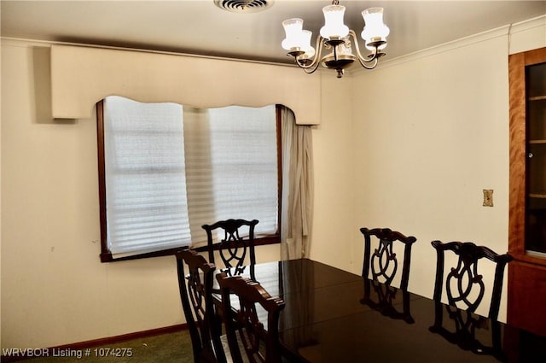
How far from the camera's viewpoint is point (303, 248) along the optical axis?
4.08 metres

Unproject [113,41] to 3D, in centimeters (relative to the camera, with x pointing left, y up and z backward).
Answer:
(120, 105, -314)

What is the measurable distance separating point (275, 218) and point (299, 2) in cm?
215

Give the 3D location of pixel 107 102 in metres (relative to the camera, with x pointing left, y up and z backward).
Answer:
(1.31, 0.62, -3.34)

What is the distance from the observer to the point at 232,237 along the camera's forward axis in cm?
353

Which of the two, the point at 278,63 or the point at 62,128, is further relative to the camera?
the point at 278,63

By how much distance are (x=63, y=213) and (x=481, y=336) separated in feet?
9.62

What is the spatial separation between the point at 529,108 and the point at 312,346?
81.8 inches

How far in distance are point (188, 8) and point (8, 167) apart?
181 centimetres

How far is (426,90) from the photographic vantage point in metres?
3.58

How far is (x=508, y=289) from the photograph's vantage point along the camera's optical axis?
9.16ft

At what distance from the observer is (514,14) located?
267cm

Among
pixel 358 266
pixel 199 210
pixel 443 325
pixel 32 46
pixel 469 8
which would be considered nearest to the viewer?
pixel 443 325

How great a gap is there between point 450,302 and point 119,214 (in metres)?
2.48

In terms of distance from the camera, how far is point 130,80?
128 inches

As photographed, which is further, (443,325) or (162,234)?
(162,234)

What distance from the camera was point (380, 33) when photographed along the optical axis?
1.96 m

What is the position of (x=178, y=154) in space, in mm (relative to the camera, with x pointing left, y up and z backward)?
(803, 233, -3574)

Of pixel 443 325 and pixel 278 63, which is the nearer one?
pixel 443 325

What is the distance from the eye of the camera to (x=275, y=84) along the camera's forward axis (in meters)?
3.83

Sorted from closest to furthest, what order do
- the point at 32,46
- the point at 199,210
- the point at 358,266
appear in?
1. the point at 32,46
2. the point at 199,210
3. the point at 358,266

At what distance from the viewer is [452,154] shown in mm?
3383

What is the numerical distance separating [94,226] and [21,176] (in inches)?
25.1
